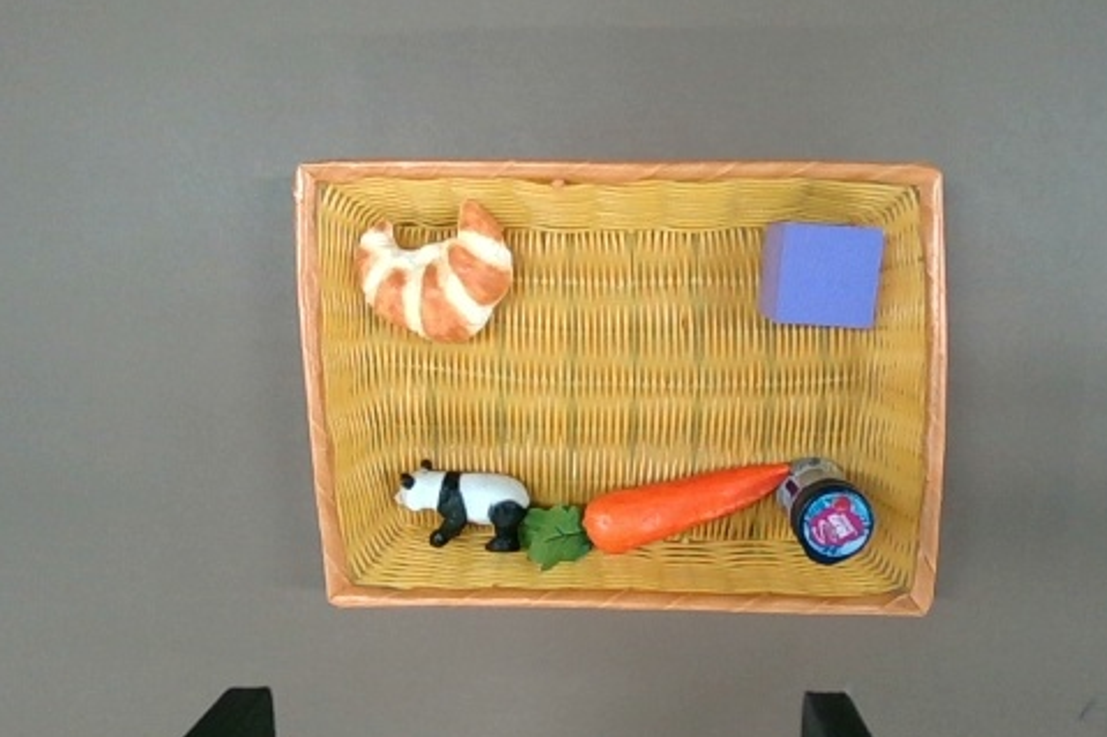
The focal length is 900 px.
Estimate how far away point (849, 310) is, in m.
0.548
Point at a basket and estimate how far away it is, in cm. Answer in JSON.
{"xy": [629, 363], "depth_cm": 61.8}
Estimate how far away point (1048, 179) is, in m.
0.596
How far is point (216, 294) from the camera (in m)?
0.623
